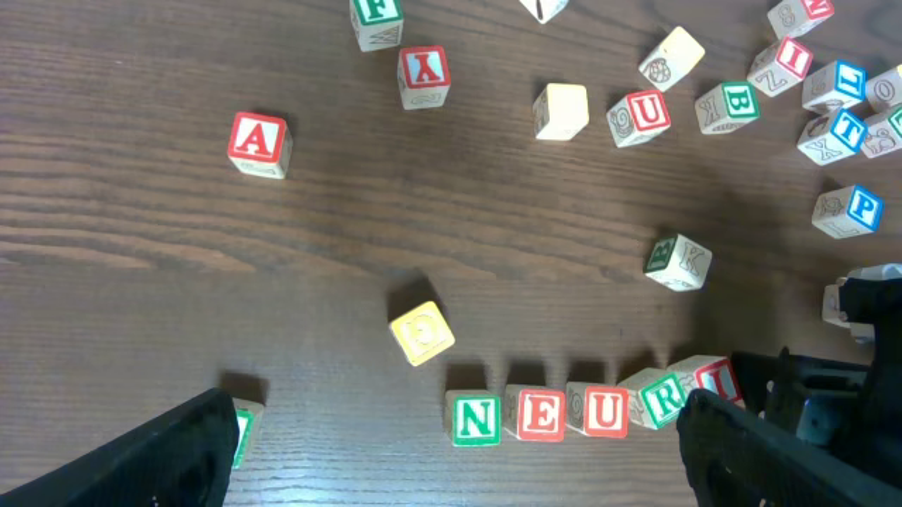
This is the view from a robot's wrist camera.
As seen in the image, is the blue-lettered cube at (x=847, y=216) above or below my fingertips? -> Above.
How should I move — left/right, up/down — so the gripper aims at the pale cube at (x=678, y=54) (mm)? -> Right by 172 millimeters, then up by 57 millimeters.
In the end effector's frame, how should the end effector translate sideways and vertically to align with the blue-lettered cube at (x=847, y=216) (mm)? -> Right by 310 millimeters, then down by 58 millimeters.
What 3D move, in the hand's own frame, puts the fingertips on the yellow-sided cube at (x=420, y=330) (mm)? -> Left by 20 millimeters, then down by 92 millimeters, then forward by 159 millimeters.
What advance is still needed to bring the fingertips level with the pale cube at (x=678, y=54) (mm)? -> About 310 millimeters.
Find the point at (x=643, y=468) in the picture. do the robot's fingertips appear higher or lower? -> Higher.
